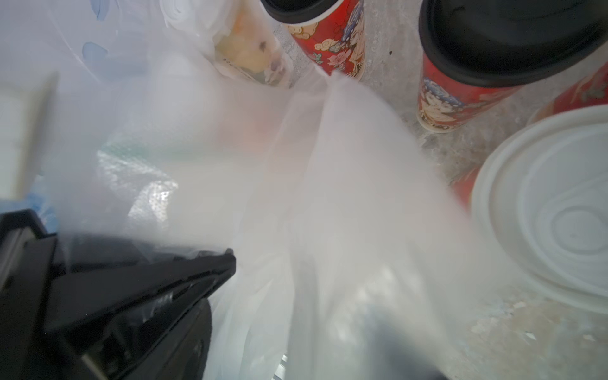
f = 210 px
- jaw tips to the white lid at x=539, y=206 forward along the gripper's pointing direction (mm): 25
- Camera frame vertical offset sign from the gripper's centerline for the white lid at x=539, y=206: up
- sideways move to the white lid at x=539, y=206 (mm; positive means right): 117
